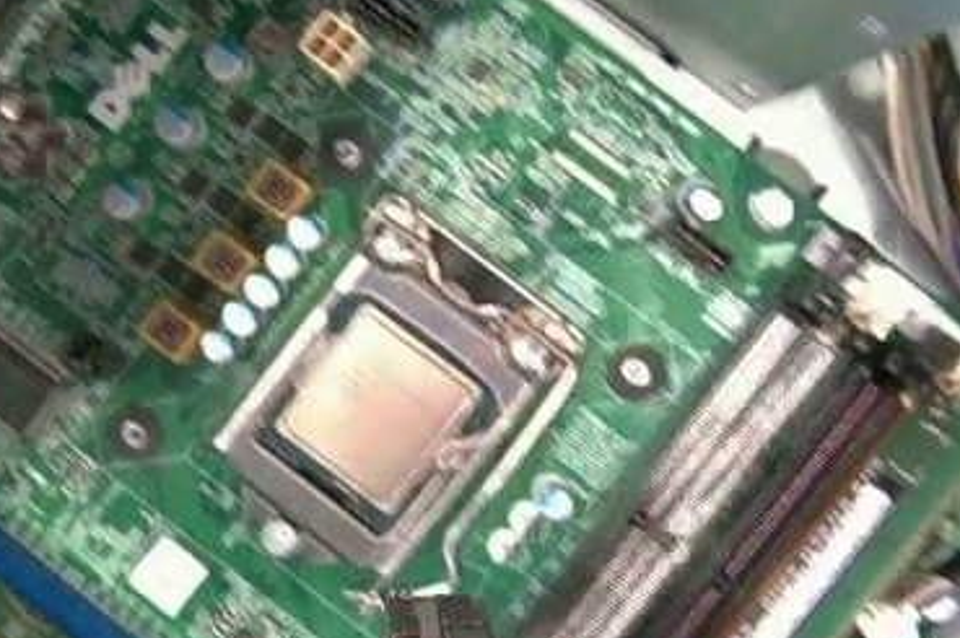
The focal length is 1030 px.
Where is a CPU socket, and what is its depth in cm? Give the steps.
Position in the image: (421, 369)
Edges: (304, 533), (495, 270)
Apparent size = √((495 − 304)² + (533 − 270)²) = 325 px
True size ≈ 6.8 cm
Distance = focal length × true size ÷ apparent size = 1030 × 6.8 ÷ 325 = 21.6 cm
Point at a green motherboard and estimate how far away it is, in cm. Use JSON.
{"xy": [317, 286], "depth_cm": 21.4}
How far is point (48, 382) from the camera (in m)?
0.220
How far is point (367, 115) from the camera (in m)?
0.218
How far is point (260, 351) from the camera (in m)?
0.215
